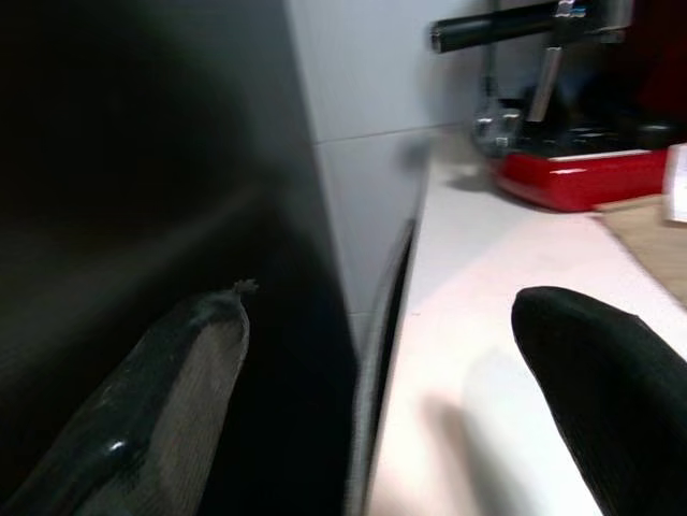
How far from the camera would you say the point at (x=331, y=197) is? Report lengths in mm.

633 millimetres

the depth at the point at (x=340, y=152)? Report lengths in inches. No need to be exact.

24 inches

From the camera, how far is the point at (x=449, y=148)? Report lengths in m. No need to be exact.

0.57 metres

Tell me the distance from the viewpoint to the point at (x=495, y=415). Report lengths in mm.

174 millimetres

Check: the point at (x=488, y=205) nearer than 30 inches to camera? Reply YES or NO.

YES

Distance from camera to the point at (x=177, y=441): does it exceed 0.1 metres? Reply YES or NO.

NO

